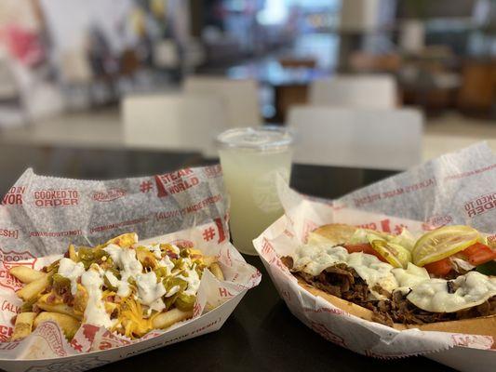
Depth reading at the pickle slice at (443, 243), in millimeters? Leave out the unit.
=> 542
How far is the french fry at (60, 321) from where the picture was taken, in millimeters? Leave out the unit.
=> 488
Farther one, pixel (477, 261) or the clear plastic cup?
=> clear plastic cup
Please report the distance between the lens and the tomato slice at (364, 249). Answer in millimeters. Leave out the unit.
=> 557
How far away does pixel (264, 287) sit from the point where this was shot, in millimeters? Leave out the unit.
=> 566
